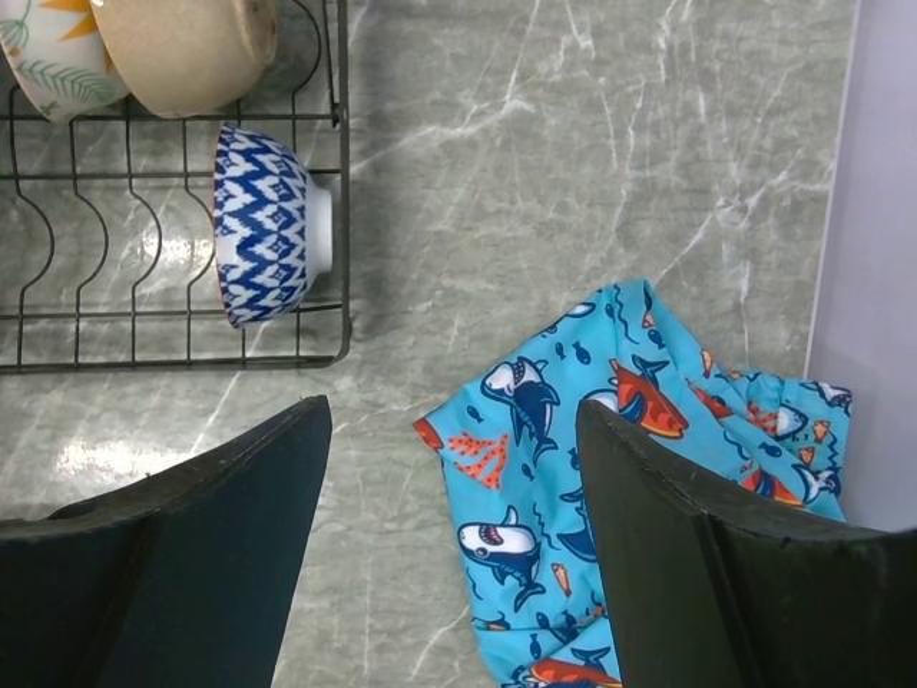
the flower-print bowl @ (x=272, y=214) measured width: 2.6 inches.
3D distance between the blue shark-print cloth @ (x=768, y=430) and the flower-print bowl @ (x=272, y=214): 13.6 inches.
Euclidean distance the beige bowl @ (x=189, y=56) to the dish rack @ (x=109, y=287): 6.8 inches.
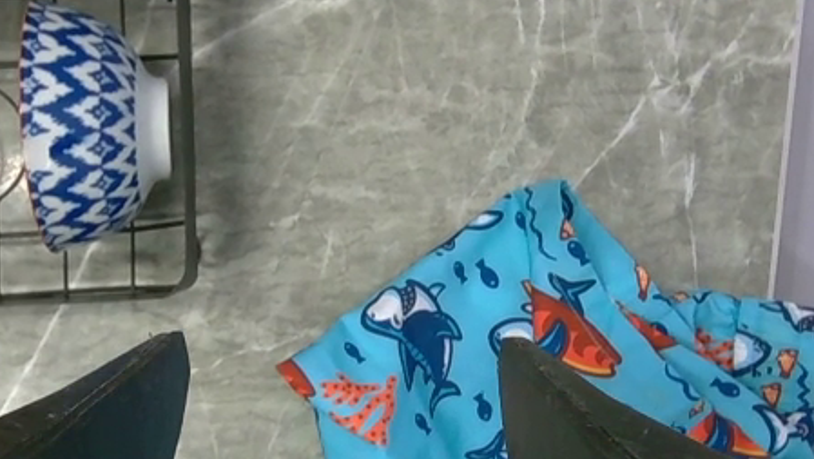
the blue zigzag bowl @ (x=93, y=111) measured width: 2.5 inches.
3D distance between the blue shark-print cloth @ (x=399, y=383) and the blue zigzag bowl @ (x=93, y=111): 7.9 inches.
